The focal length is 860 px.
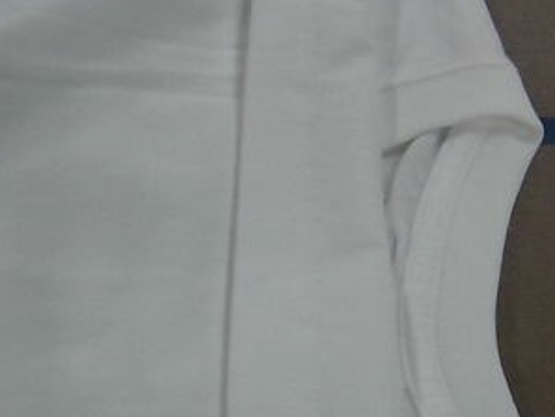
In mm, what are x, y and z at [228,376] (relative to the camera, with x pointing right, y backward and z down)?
(-14, -234, 46)

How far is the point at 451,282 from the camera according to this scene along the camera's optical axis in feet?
0.828

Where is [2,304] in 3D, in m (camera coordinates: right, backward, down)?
(-0.078, -0.240, 0.027)

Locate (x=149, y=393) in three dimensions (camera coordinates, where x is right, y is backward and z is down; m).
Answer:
(-0.035, -0.232, 0.051)

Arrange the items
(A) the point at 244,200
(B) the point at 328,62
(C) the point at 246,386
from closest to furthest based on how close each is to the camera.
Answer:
(C) the point at 246,386
(A) the point at 244,200
(B) the point at 328,62

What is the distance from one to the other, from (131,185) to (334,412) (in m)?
0.090

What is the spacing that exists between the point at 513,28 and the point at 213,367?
6.17 inches

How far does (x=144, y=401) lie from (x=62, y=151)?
0.080 m

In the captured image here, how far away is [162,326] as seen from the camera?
0.241 metres

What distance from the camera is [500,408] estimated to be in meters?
0.235

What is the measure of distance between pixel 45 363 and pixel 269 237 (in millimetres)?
73

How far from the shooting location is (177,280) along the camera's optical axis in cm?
24.7

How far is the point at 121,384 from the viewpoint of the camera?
9.16 inches

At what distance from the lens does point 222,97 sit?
0.896 ft

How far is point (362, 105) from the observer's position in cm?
27.2

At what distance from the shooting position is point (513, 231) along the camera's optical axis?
0.264 meters

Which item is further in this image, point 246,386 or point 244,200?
point 244,200

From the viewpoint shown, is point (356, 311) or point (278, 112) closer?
point (356, 311)

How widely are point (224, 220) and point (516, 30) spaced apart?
0.407ft

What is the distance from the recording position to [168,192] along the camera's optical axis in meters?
0.258

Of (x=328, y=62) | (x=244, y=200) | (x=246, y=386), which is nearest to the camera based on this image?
(x=246, y=386)

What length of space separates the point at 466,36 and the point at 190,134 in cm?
9.5

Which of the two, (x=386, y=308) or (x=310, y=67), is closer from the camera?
(x=386, y=308)
